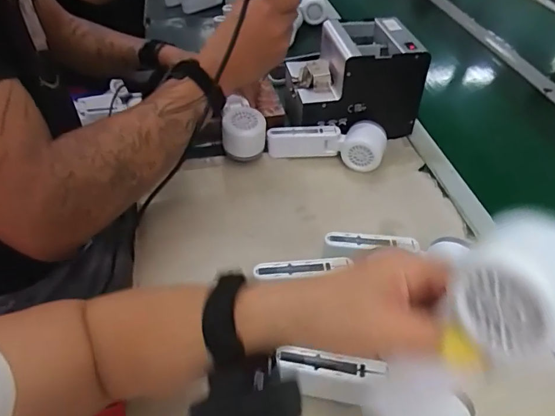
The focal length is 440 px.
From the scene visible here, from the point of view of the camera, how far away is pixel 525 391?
393 millimetres

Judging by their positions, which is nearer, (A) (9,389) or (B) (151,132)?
(A) (9,389)

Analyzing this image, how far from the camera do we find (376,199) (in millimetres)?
579

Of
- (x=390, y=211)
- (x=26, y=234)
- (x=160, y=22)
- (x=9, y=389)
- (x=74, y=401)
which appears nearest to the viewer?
(x=9, y=389)

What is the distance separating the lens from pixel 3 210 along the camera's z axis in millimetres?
391

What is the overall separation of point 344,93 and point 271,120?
0.115 meters

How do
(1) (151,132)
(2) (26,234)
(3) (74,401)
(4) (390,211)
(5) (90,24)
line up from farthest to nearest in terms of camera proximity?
(5) (90,24) → (4) (390,211) → (1) (151,132) → (2) (26,234) → (3) (74,401)

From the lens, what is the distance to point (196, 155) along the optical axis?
623mm

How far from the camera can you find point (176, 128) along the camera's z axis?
46.6 cm

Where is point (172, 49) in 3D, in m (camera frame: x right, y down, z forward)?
(-0.156, -0.244, 0.671)

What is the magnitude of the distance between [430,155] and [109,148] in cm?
44.1

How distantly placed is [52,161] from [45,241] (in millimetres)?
73

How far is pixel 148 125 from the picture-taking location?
443 mm

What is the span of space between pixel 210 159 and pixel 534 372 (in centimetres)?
46.0

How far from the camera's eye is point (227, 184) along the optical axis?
593 millimetres

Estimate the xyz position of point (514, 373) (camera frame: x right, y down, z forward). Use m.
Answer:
(0.226, 0.156, 0.402)

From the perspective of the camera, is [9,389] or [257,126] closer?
[9,389]

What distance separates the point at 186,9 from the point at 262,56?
1.723ft

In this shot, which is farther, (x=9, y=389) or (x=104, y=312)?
(x=104, y=312)

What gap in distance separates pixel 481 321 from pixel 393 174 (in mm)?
425

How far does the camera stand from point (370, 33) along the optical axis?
649 mm

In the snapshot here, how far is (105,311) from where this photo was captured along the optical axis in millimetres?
339

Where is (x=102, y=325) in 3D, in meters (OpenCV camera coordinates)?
(-0.124, 0.083, 0.333)
